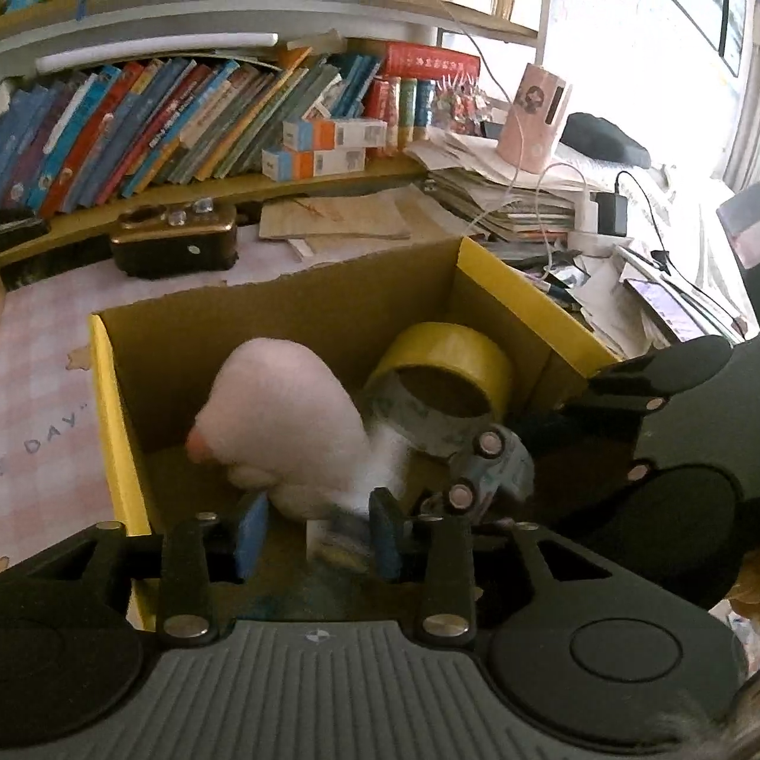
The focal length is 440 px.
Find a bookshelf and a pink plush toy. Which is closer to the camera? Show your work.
Bookshelf: pixel (70, 227), depth: about 46.2 cm
Pink plush toy: pixel (277, 417), depth: about 20.6 cm
Depths: 20.6 < 46.2
Answer: pink plush toy
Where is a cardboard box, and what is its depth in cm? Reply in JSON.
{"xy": [280, 163], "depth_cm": 54.6}
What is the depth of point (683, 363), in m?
0.14
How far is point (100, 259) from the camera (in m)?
0.51
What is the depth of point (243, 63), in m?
0.47
